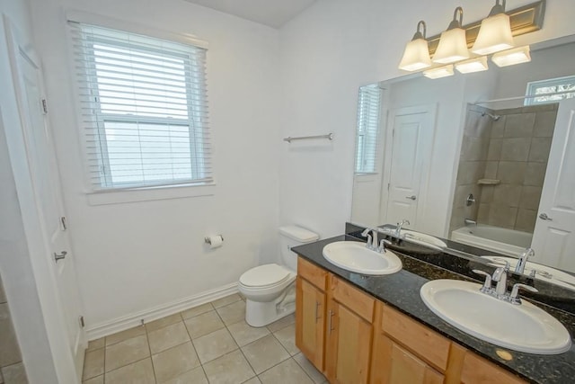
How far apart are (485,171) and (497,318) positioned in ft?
2.26

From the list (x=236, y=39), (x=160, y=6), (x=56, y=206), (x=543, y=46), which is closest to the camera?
(x=543, y=46)

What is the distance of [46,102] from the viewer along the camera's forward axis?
5.21ft

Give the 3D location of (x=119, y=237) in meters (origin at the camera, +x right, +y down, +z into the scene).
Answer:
(-1.34, 0.37, 1.99)

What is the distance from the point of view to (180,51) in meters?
2.04

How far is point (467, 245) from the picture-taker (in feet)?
4.44

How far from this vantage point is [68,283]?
5.28ft

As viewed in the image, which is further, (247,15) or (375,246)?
(247,15)

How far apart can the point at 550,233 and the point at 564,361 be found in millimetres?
577

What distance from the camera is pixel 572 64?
102 centimetres

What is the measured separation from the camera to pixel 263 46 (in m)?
2.43

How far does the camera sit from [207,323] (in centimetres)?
217

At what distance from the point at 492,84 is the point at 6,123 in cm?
211

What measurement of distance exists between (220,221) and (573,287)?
92.1 inches

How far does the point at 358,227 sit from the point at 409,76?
1060 millimetres

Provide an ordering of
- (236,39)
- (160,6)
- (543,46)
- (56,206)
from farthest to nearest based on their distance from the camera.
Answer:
(236,39) > (160,6) > (56,206) > (543,46)

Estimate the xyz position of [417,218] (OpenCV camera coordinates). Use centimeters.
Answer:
(83, 17, 158)

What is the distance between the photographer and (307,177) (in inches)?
92.0

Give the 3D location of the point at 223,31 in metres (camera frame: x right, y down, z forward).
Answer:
(-0.57, -1.42, 2.20)

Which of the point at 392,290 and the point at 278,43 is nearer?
the point at 392,290

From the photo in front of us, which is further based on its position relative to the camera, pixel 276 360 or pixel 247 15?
pixel 247 15

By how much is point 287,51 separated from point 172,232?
2017 millimetres

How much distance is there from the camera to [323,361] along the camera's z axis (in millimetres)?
1532
